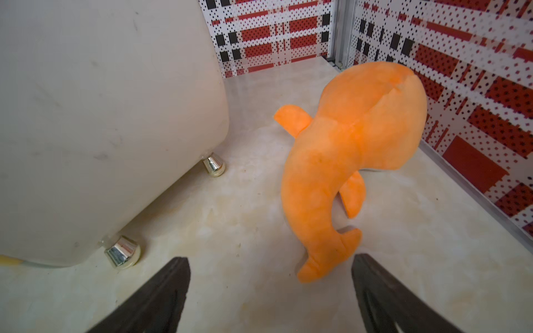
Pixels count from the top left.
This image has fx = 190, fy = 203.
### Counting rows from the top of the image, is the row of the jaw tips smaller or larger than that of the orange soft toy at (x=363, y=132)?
The row number is larger for the jaw tips.

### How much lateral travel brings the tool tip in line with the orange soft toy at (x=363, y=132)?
3.5 in to the right to line up with the orange soft toy at (x=363, y=132).

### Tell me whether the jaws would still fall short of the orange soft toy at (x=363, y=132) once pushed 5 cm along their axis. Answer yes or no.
yes

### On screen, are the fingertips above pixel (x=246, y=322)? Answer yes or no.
Yes.

